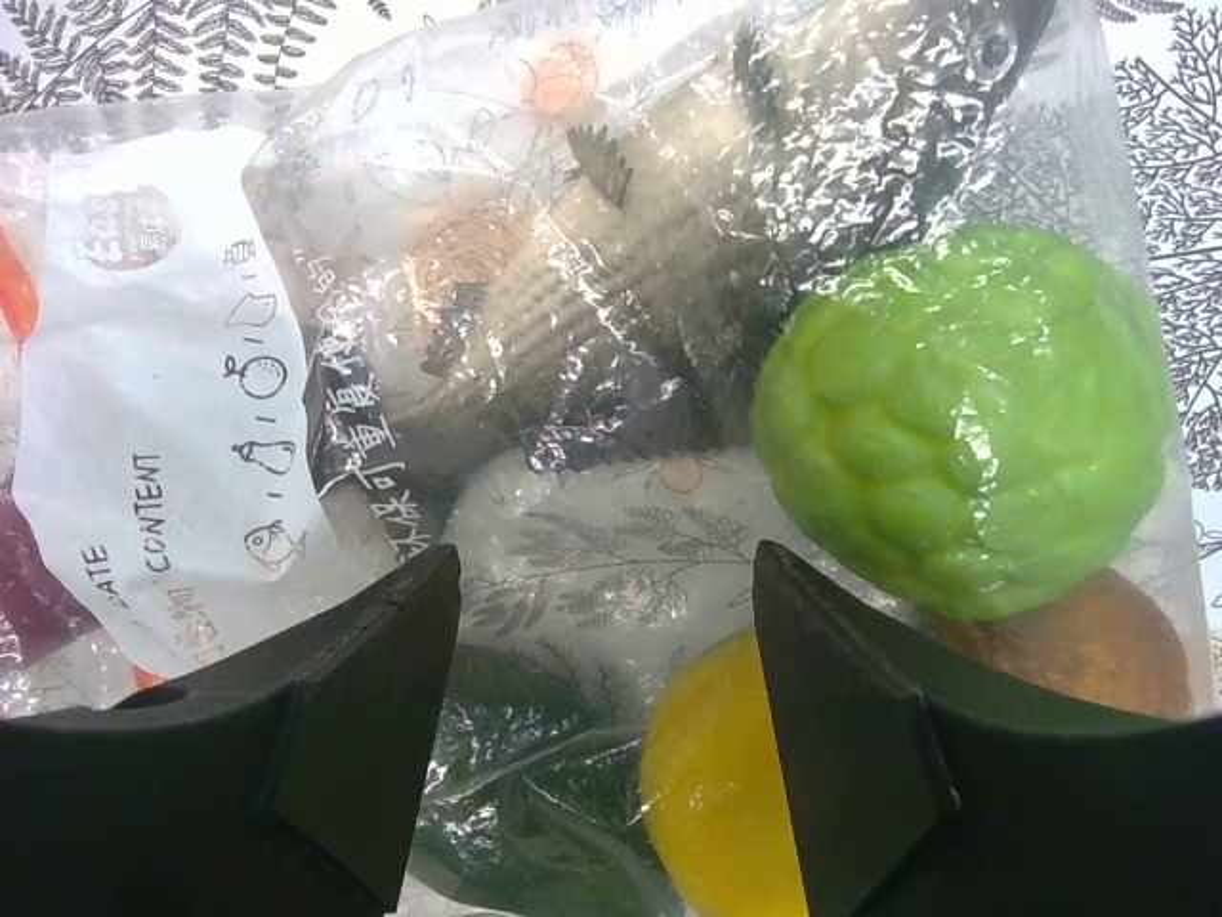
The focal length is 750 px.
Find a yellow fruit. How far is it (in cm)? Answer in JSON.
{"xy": [715, 803], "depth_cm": 16.4}
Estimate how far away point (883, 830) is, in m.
0.079
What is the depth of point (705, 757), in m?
0.168
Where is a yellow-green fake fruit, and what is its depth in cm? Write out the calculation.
Position in the image: (965, 409)
Edges: (808, 300), (1136, 524)
Span in pixels = sqrt((1136 - 808)**2 + (524 - 300)**2) = 397 px
Actual span ~ 7.0 cm
Distance = focal length * actual span / span in pixels = 750 * 7.0 / 397 = 13.2 cm
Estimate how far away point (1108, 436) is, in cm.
12.2
